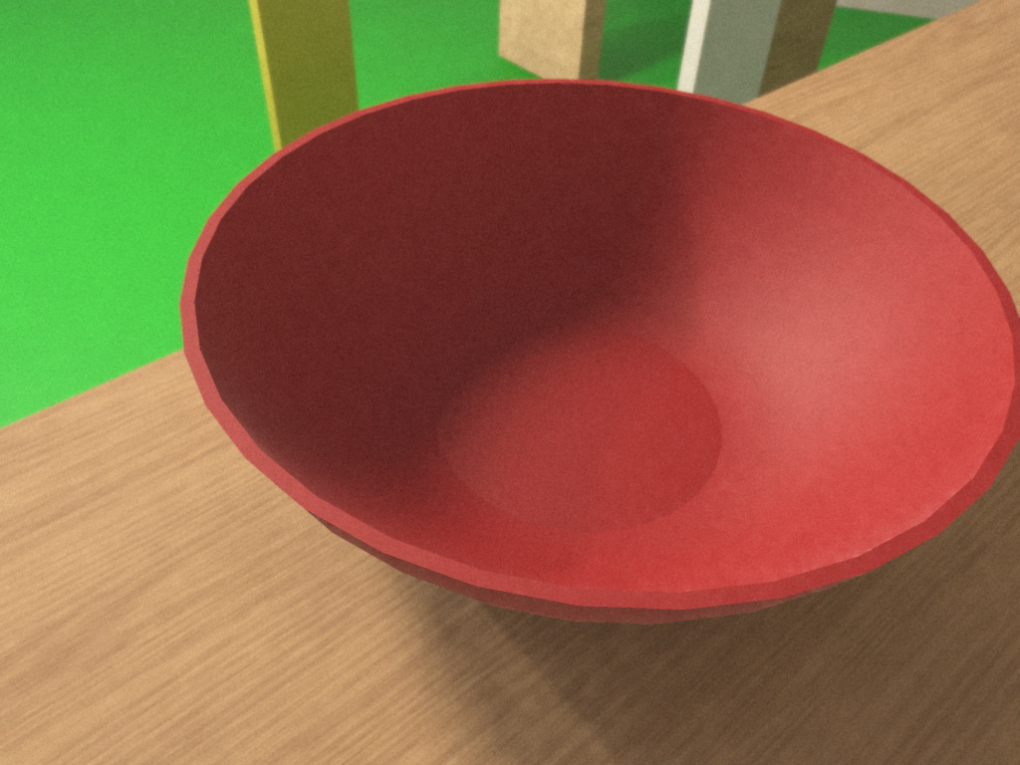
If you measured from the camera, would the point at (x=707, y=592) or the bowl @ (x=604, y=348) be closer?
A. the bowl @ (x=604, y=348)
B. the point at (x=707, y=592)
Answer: B. the point at (x=707, y=592)
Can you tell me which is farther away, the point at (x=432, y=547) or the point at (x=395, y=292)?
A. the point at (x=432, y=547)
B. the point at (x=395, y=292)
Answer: B. the point at (x=395, y=292)
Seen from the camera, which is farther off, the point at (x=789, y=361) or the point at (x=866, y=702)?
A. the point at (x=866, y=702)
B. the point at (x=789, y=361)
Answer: B. the point at (x=789, y=361)
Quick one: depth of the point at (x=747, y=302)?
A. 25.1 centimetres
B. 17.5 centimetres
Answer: A. 25.1 centimetres
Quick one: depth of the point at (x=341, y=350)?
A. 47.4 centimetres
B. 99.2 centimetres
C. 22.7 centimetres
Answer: C. 22.7 centimetres
